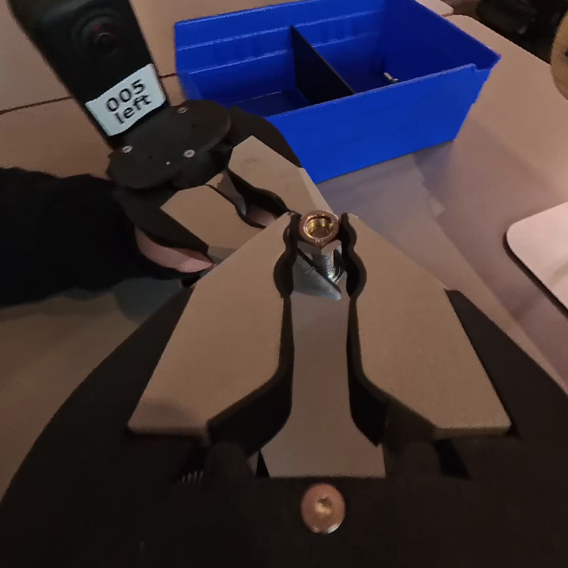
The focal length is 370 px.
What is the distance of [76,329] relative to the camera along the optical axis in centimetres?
32.5

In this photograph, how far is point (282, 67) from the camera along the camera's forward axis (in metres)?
0.469

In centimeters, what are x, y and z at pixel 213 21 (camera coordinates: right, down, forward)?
(-7.8, -30.0, 40.8)

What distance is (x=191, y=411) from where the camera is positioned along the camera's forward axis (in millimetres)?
70

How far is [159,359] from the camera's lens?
80 mm

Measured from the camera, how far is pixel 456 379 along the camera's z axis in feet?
0.233

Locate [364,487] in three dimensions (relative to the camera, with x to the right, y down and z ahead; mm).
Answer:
(12, 28, 54)

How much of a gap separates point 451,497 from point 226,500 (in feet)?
0.100

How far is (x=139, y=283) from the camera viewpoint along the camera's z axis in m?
0.345

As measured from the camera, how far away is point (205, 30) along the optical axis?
0.414 m

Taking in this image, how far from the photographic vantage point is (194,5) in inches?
26.22

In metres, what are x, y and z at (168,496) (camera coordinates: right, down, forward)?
(-0.015, 0.029, 0.055)

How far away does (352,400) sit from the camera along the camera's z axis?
0.079 m
